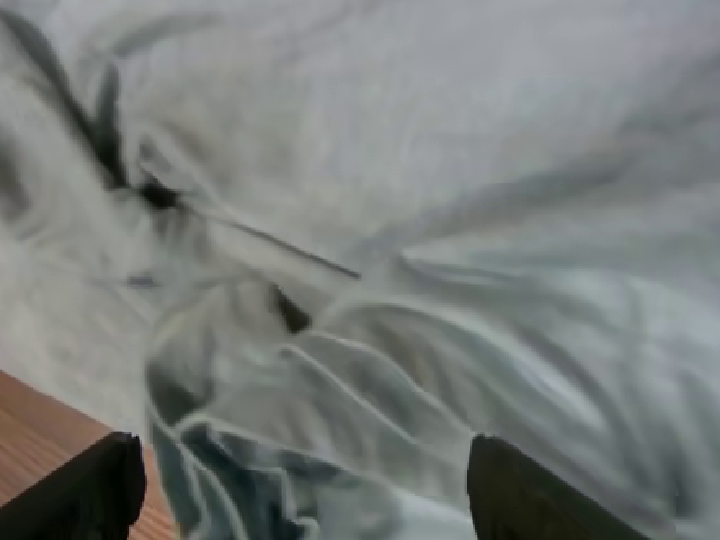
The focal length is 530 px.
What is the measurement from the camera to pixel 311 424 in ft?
0.48

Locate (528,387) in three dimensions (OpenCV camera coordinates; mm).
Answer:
(46, 33, 152)

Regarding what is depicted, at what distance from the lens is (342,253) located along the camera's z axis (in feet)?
0.60

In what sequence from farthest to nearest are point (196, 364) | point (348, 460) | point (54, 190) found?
point (54, 190), point (196, 364), point (348, 460)

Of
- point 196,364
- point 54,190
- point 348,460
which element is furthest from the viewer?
point 54,190

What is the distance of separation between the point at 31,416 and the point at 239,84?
19.2cm

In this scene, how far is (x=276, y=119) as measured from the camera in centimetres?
18.7

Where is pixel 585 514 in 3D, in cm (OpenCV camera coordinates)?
(2.7, 3.0, 6.7)

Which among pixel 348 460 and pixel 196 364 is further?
pixel 196 364

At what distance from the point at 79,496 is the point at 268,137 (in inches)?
5.72

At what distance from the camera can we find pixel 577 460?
153 millimetres

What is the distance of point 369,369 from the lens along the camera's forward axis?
14.9 cm

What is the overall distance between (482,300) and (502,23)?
0.08 metres

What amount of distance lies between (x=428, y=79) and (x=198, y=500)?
15.2cm

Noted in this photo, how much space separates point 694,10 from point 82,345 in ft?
0.82

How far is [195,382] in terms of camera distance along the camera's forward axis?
6.56 inches

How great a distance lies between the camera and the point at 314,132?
183 millimetres

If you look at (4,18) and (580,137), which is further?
(4,18)

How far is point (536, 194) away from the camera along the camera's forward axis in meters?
0.16

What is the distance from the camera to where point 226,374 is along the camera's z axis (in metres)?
0.17

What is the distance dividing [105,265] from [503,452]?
191 mm

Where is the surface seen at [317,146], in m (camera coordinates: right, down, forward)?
(-0.015, -0.043, 0.183)

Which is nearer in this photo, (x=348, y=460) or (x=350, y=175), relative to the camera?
(x=348, y=460)
